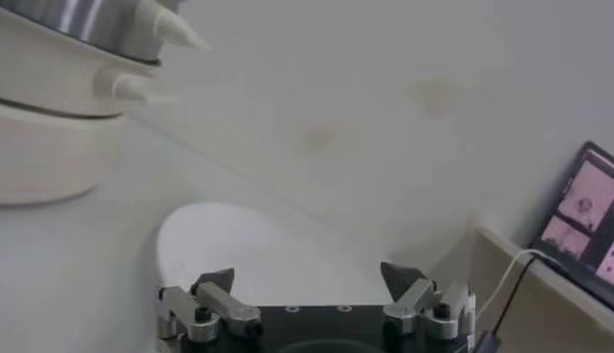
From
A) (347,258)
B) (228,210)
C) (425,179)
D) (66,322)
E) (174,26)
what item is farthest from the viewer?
(425,179)

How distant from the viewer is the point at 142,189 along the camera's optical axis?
0.438m

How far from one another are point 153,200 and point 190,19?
0.366 meters

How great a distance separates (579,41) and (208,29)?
27.48 inches

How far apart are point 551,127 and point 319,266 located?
588mm

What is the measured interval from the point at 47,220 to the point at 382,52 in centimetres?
58.5

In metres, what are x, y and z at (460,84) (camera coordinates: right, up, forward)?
(0.293, 0.176, 0.710)

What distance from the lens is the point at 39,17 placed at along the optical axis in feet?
0.736

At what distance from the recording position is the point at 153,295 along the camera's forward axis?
28.6 centimetres

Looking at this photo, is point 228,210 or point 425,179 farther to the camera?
point 425,179

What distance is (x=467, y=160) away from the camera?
0.752m

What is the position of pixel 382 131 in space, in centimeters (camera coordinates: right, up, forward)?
(14.5, 8.7, 71.6)

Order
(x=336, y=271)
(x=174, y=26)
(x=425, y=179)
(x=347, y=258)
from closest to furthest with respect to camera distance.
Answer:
1. (x=174, y=26)
2. (x=336, y=271)
3. (x=347, y=258)
4. (x=425, y=179)

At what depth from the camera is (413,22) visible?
670 mm

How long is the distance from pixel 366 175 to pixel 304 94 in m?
0.204

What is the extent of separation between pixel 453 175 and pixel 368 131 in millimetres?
208

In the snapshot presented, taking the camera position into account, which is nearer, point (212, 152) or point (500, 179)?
point (212, 152)

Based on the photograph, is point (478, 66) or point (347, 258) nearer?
point (347, 258)

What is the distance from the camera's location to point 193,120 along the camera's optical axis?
2.191ft

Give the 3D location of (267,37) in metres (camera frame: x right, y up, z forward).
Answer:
(-0.071, 0.246, 0.652)

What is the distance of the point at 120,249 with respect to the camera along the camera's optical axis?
317 mm

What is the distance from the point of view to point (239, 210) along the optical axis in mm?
467

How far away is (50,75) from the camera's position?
0.819ft
